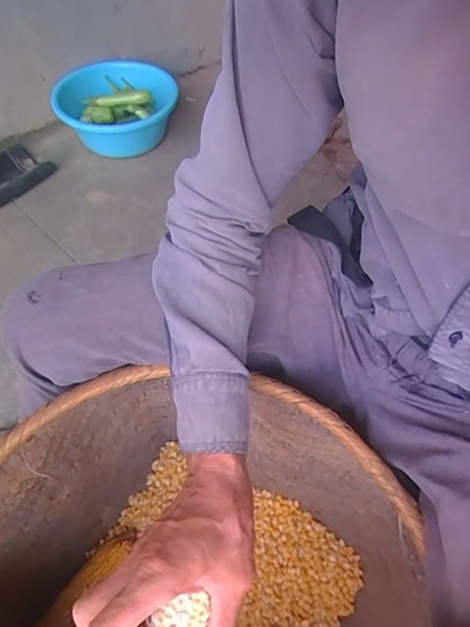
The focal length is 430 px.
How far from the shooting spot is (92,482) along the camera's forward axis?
63.4 cm

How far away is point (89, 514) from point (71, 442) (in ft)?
0.599

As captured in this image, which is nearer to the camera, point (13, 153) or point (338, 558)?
point (338, 558)

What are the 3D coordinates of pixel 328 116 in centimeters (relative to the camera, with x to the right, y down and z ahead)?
(6.8, -14.3, 31.0)

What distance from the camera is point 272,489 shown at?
2.294 feet

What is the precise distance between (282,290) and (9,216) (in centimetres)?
96.1

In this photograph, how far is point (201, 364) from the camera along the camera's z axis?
0.357 meters

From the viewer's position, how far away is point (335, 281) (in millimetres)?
472

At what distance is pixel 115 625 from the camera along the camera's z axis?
0.854ft

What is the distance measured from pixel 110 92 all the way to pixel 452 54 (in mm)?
1381

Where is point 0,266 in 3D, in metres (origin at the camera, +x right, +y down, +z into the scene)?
(-0.569, -0.114, 1.033)

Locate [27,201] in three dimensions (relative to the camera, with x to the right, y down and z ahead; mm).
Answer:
(-571, -307, 1172)

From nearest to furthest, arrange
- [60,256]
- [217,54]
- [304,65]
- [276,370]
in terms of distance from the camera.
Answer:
1. [304,65]
2. [276,370]
3. [60,256]
4. [217,54]

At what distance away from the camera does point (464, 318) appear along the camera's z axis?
12.89 inches

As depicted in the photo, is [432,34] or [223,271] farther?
[223,271]

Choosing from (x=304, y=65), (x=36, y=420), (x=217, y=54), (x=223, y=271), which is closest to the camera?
(x=304, y=65)

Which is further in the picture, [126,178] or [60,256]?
[126,178]

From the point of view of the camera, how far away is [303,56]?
266 millimetres

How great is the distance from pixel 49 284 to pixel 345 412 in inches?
14.02

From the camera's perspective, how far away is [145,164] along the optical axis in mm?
1312

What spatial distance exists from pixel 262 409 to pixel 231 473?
197mm

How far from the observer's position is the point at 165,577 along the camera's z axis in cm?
27.5

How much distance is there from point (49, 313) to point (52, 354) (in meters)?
0.041
